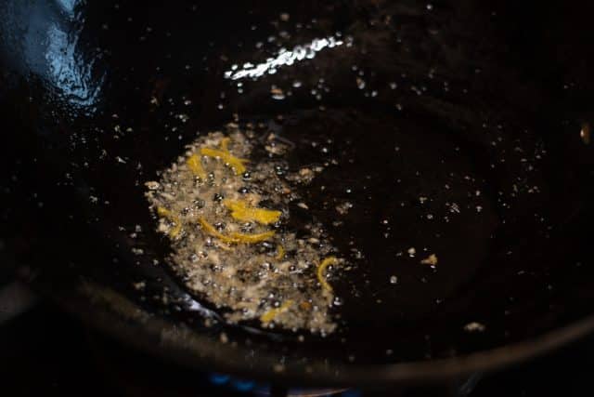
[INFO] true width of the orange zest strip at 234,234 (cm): 0.4
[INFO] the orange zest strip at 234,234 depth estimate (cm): 44.4
